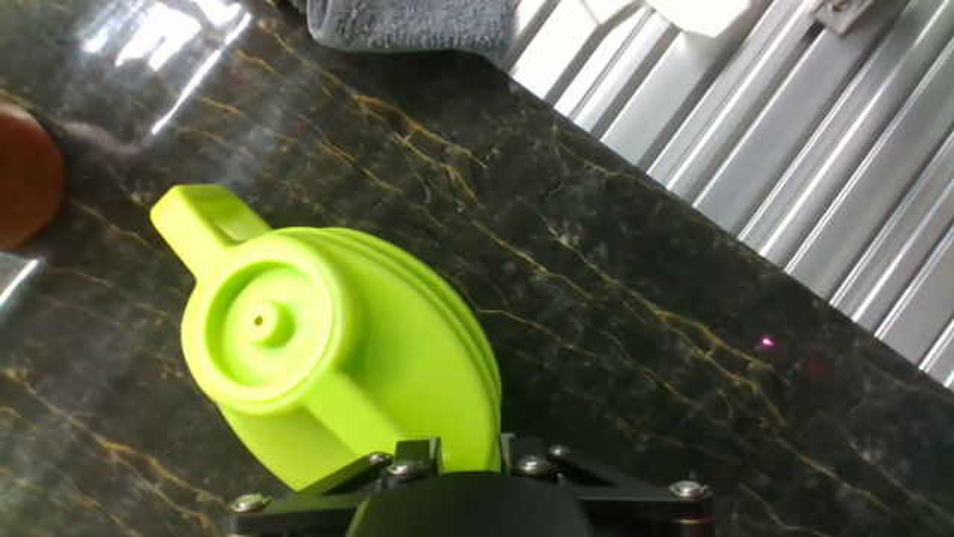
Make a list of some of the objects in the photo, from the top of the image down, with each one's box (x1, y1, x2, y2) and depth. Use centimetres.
- brown round object: [0, 100, 66, 249]; 42.5 cm
- lime green plastic kettle: [152, 185, 501, 489]; 29.2 cm

